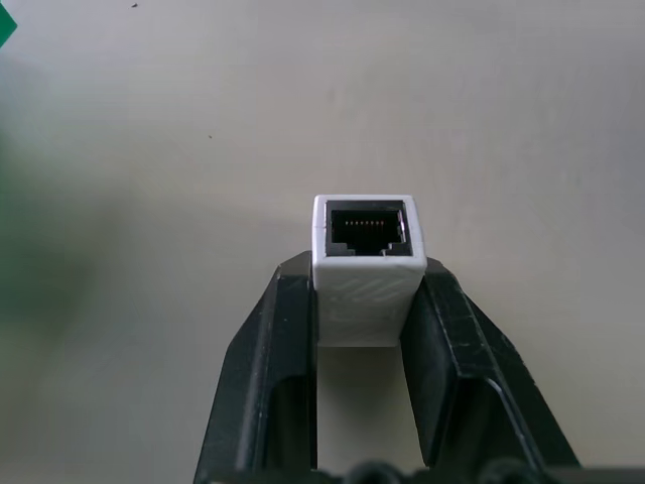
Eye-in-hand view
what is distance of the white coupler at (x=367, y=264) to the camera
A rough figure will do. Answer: The camera is 7 cm from the white coupler at (x=367, y=264).
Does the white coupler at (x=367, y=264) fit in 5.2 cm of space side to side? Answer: Yes.
